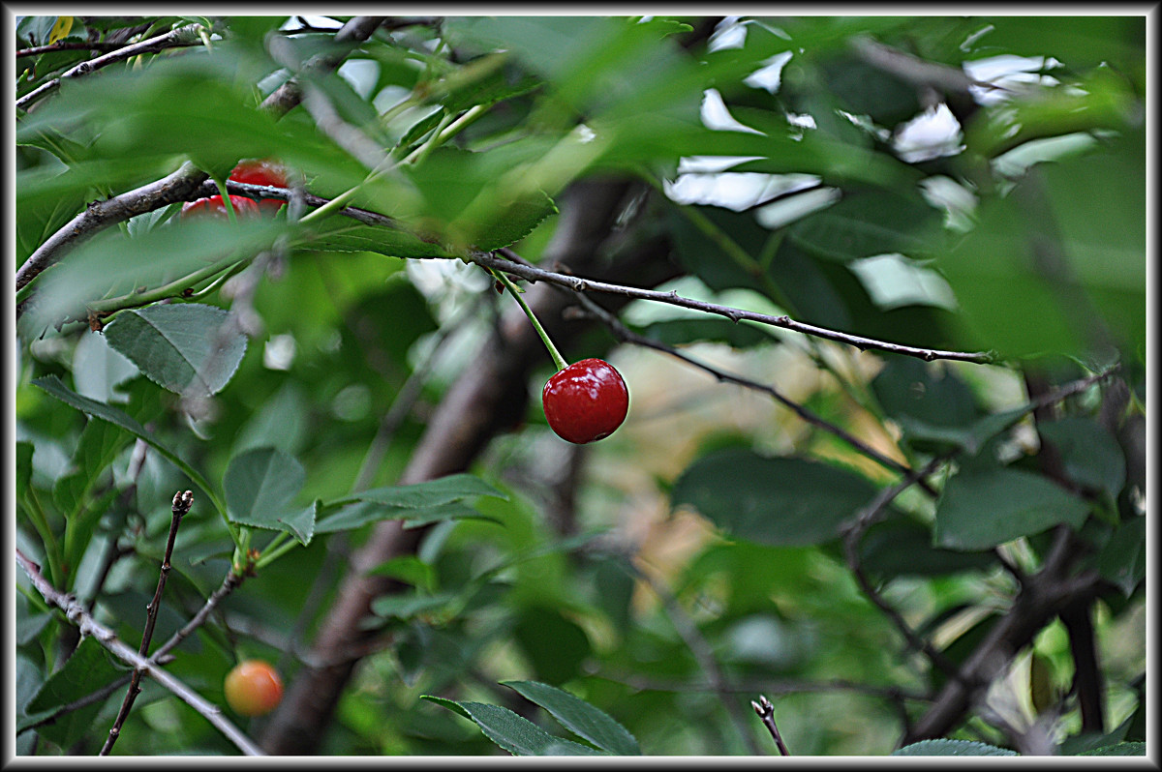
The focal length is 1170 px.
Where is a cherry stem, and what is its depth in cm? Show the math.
Pixel: (531, 318)
Opposite edges: (490, 268), (565, 367)
Span in pixels = √((565 − 490)² + (367 − 268)²) = 124 px
Actual span ≈ 2.7 cm
Depth = focal length × actual span / span in pixels = 1170 × 2.7 / 124 = 25.5 cm
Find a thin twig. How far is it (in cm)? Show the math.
Pixel: (715, 308)
Opposite edges: (469, 256), (993, 359)
Span in pixels = √((993 − 469)² + (359 − 256)²) = 534 px
Actual span ≈ 10.2 cm
Depth = focal length × actual span / span in pixels = 1170 × 10.2 / 534 = 22.3 cm
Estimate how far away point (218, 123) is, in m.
0.167
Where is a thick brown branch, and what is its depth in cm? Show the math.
Pixel: (453, 451)
Opposite edges: (267, 748), (626, 186)
Span in pixels = √((626 − 267)² + (748 − 186)²) = 667 px
Actual span ≈ 25.4 cm
Depth = focal length × actual span / span in pixels = 1170 × 25.4 / 667 = 44.6 cm
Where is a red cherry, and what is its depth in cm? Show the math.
Pixel: (586, 400)
Opposite edges: (548, 424), (621, 378)
Span in pixels = √((621 − 548)² + (424 − 378)²) = 86 px
Actual span ≈ 1.9 cm
Depth = focal length × actual span / span in pixels = 1170 × 1.9 / 86 = 25.8 cm
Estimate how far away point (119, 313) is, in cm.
25.5
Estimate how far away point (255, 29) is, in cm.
22.7
